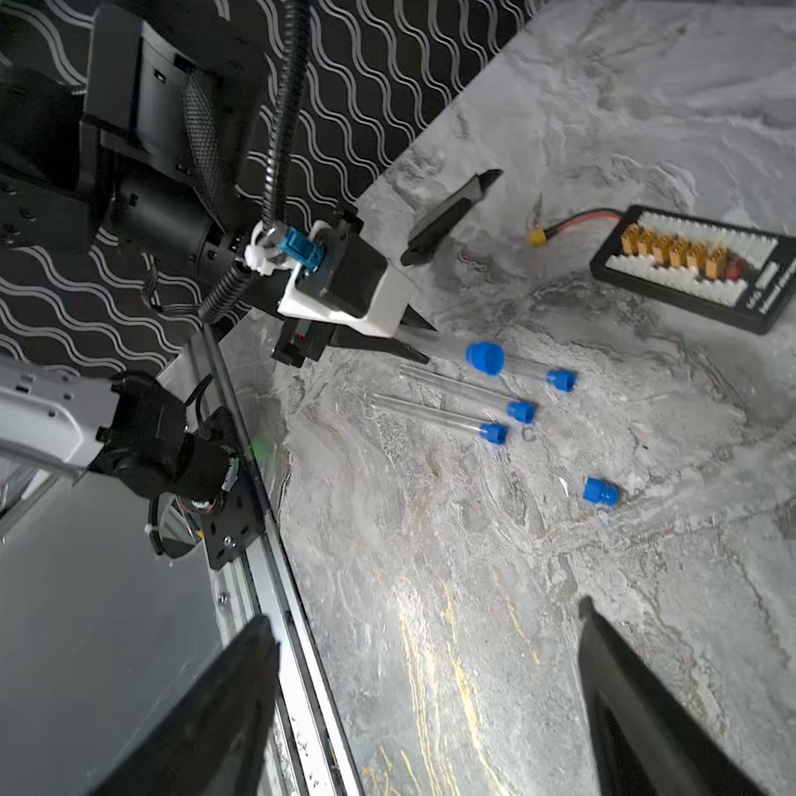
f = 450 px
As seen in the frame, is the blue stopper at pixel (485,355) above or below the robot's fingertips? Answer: above
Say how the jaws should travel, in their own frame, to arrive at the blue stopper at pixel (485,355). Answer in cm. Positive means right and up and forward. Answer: [4.5, -6.9, 32.1]
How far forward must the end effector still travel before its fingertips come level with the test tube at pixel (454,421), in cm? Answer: 29.4
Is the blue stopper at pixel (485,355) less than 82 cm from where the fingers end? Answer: yes
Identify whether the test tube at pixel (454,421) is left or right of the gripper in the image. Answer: right
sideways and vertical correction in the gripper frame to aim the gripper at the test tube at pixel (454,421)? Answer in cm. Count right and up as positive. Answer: [1.7, -12.0]
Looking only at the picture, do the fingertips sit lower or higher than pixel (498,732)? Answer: higher
